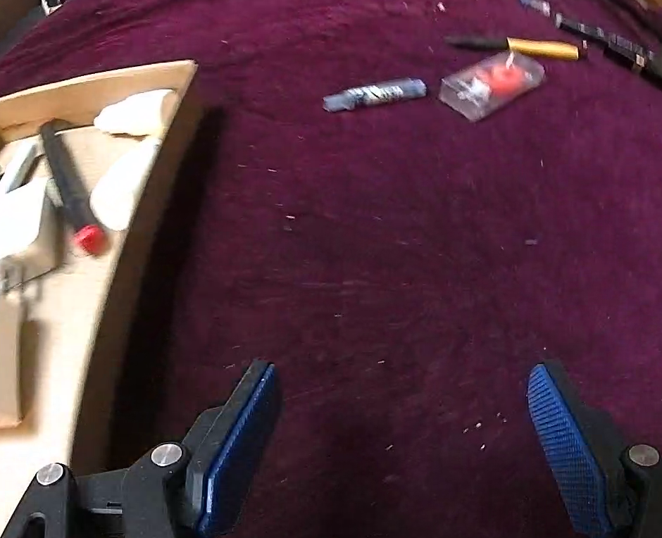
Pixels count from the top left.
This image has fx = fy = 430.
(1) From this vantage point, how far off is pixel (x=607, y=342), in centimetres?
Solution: Its depth is about 15.7cm.
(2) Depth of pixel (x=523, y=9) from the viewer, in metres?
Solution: The camera is 0.349m from pixel (x=523, y=9).
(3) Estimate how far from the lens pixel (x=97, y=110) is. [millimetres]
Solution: Maybe 250mm.
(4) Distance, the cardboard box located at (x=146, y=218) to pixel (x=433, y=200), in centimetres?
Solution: Best guess: 13.7cm.
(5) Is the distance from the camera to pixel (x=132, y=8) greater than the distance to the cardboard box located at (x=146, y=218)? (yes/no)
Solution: yes
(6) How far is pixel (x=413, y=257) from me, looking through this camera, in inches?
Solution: 7.4in, roughly.
